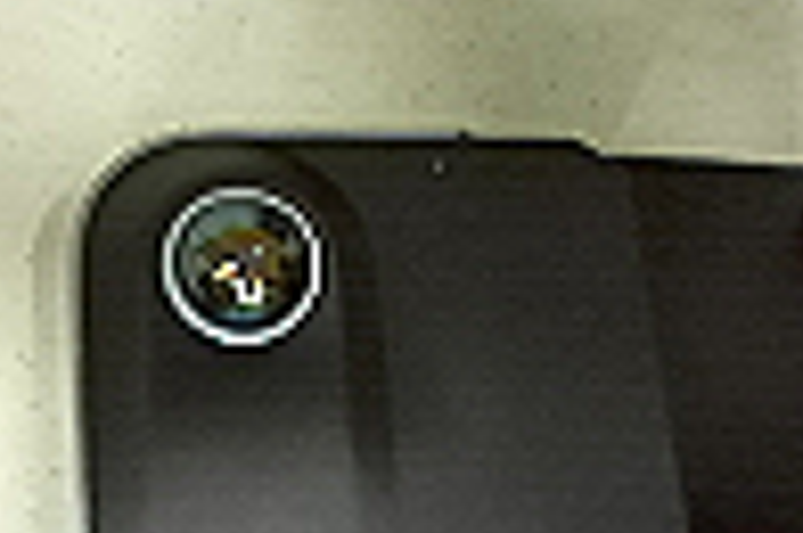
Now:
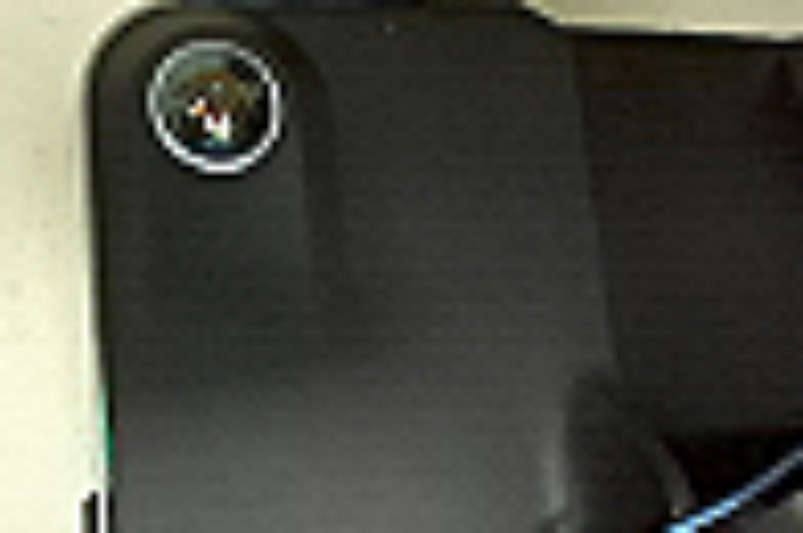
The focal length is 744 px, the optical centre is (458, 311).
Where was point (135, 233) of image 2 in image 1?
[134, 419]
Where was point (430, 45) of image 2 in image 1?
[481, 184]
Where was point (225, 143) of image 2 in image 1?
[254, 312]
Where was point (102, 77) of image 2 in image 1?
[100, 226]
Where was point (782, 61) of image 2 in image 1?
out of view
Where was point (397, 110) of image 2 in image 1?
[446, 260]
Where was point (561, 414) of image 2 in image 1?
out of view
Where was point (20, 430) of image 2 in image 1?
out of view
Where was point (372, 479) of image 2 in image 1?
out of view
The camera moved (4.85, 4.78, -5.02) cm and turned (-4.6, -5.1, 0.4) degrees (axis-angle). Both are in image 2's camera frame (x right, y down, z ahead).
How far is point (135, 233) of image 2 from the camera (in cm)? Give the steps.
In image 1: (134, 419)
Lens distortion: small
Without the rotation = (134, 419) rotated by (4.6, 5.1, -0.4) degrees = (213, 358)
Disparity in y = 358 - 233 = 125 px
Pixels from centre = 358 - 311 = 47 px
Depth = (focal length * move down - pixels from centre * move ahead) / disparity = (744 * 4.78 - 47 * (-5.02)) / 125 = (3556.32 - (-235.94)) / 125 = 3792.26 / 125 = 30.3 cm
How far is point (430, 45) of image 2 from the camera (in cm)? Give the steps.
In image 1: (481, 184)
Lens distortion: small
Without the rotation = (481, 184) rotated by (4.6, 5.1, -0.4) degrees = (548, 120)
Disparity in x = 548 - 430 = 118 px
Pixels from centre = 548 - 458 = 90 px
Depth = (focal length * move right - pixels from centre * move ahead) / disparity = (744 * 4.85 - 90 * (-5.02)) / 118 = (3608.4 - (-451.8)) / 118 = 4060.2 / 118 = 34.4 cm
